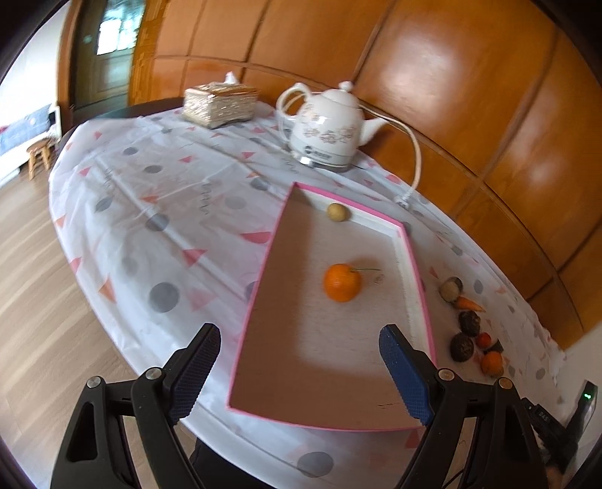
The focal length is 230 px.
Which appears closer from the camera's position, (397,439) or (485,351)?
(397,439)

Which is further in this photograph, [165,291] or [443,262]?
[443,262]

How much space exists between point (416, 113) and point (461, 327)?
44.1cm

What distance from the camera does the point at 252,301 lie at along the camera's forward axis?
0.169 metres

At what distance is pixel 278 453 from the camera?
0.132 metres

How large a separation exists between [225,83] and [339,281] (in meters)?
0.535

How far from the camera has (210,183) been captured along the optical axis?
11.68 inches

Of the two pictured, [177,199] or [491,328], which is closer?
[177,199]

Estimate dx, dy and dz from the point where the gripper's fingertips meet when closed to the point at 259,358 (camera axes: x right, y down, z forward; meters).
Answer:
(-0.031, 0.041, 0.037)

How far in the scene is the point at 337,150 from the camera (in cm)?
40.1

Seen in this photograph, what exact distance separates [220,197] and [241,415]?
25.4cm

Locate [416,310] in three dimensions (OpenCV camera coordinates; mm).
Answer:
(134, 56, 237)

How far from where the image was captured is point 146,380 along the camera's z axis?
0.058 meters

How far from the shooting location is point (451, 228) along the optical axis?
1.483ft

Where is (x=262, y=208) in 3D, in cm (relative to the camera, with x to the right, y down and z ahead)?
(-4.9, -6.9, 29.4)

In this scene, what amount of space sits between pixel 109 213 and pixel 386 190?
50.7 centimetres

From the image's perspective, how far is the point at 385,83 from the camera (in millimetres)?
381

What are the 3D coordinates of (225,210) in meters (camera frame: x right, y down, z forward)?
(-0.091, -0.063, 0.270)

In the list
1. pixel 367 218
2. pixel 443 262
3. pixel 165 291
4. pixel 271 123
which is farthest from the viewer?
pixel 271 123

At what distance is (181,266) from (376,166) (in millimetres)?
467

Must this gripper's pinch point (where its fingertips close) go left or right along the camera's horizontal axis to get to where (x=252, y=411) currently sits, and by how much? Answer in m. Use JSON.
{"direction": "left", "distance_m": 0.034}

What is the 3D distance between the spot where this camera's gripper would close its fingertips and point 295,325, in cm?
6.9

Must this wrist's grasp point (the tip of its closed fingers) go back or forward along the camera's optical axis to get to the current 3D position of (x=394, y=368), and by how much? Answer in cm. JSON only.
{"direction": "back", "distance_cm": 4.6}

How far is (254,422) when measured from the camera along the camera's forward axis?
0.143 m

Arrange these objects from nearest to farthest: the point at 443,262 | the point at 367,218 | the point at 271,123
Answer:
1. the point at 367,218
2. the point at 443,262
3. the point at 271,123

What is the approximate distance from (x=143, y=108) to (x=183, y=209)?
53.3 cm

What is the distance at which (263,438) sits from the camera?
0.138 meters
